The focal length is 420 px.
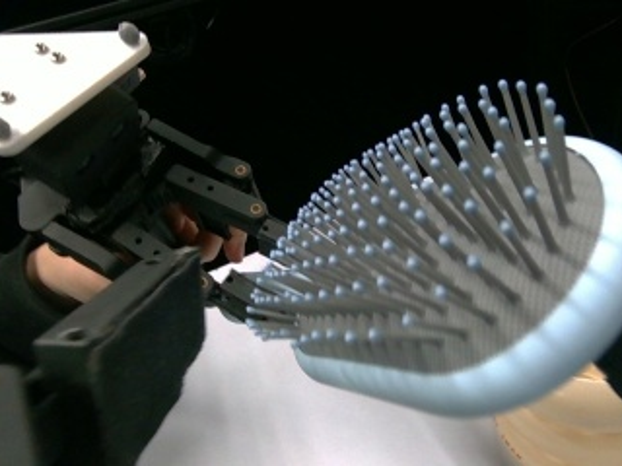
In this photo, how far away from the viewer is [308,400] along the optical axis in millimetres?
353

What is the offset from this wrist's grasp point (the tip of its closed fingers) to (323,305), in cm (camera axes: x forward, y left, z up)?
(-0.2, 1.5, -1.2)

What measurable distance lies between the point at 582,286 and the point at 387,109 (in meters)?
1.082

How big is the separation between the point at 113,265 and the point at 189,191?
4.4 cm

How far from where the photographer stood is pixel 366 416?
32.5cm

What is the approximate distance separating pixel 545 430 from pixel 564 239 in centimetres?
19.8

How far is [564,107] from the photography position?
1259mm

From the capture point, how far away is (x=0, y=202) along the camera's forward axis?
36.12 inches

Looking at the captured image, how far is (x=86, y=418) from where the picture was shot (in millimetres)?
64

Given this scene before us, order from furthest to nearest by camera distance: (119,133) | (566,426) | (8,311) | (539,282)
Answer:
(8,311)
(566,426)
(119,133)
(539,282)

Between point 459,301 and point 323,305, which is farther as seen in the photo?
point 323,305

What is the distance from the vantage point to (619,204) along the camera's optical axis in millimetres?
66

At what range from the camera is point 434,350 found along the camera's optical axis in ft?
0.269

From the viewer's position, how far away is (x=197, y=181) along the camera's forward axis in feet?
0.646

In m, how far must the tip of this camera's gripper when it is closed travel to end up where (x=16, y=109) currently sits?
0.119

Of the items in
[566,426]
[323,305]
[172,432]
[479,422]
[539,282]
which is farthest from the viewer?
[172,432]

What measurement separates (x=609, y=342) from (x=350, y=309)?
55 mm

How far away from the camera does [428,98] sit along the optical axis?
3.643ft

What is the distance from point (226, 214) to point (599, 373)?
0.195m

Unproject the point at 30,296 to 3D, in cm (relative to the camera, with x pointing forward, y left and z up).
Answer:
(25.7, 16.1, -3.6)

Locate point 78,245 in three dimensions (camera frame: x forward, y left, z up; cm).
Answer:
(17.9, 9.3, -0.5)

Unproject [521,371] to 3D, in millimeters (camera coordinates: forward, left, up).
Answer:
(67, -35, -23)

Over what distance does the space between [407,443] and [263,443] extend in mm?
113

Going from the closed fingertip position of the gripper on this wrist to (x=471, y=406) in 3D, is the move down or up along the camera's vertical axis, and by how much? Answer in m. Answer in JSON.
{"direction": "down", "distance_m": 0.025}

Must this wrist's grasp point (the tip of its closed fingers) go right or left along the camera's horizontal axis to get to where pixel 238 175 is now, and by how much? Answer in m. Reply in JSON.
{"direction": "left", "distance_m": 0.052}

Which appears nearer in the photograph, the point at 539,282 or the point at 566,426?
the point at 539,282

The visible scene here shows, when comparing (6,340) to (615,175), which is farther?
(6,340)
